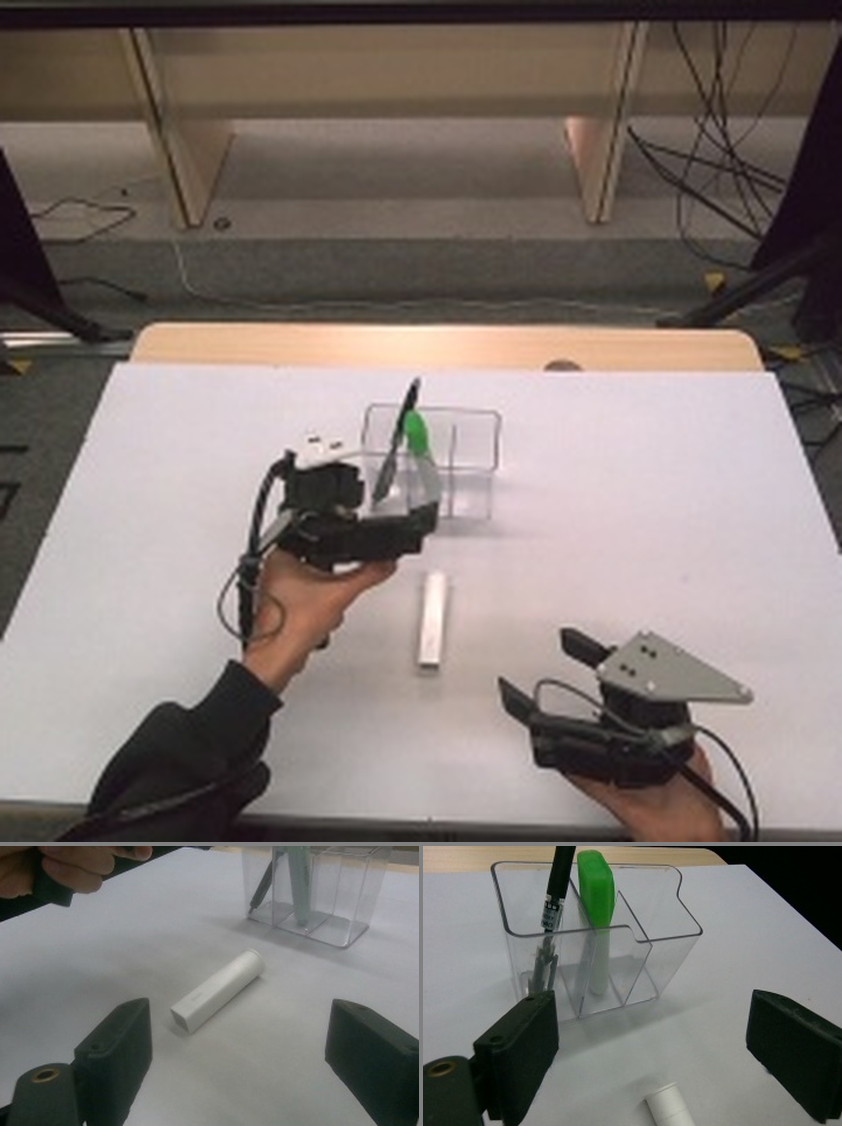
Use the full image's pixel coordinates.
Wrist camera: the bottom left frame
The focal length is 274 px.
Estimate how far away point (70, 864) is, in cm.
17.8
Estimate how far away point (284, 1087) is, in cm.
16.9
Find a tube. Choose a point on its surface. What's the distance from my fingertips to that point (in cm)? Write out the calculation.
Where the fingertips would meet: at (235, 1012), depth: about 11.2 cm
Tube: at (218, 991), depth: about 21.3 cm
Ahead = object depth - fingertip depth = 21.3 - 11.2 = 10.1 cm
Right of the fingertips: about -0.5 cm
Down from the fingertips: about -1.1 cm
Total distance = sqrt(ahead^2 + right^2 + down^2) = sqrt(10.1^2 + (-0.5)^2 + (-1.1)^2) = 10.2 cm
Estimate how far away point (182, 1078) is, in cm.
18.3
